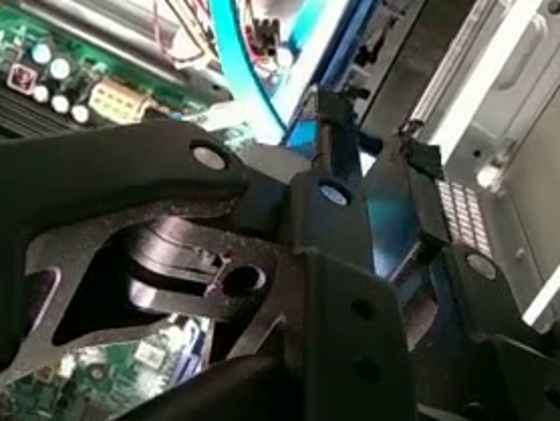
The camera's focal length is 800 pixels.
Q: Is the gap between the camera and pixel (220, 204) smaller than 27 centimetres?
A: yes
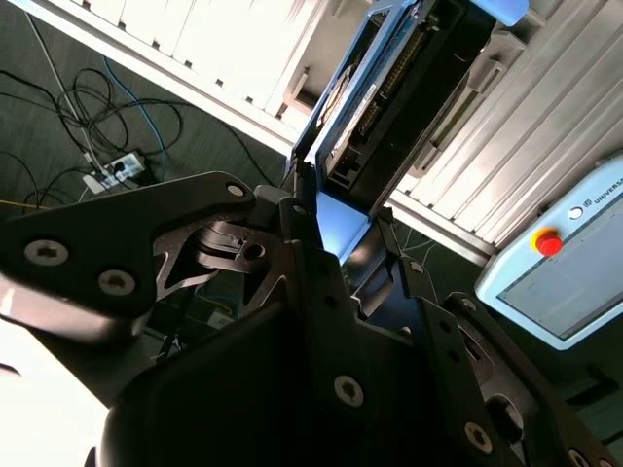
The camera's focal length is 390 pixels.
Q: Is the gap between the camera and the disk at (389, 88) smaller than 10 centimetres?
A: no
